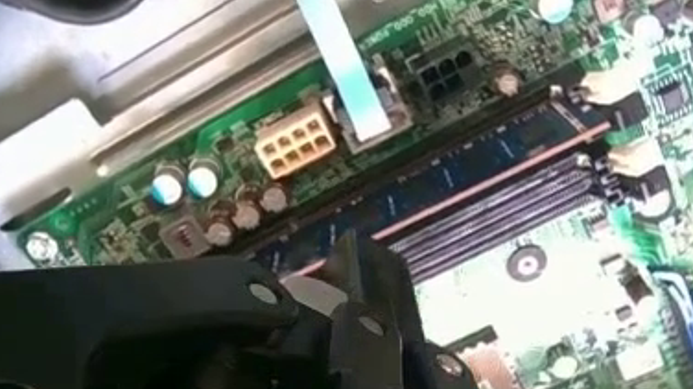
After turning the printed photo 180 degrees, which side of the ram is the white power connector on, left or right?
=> Right
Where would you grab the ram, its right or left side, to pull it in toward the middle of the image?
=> Left
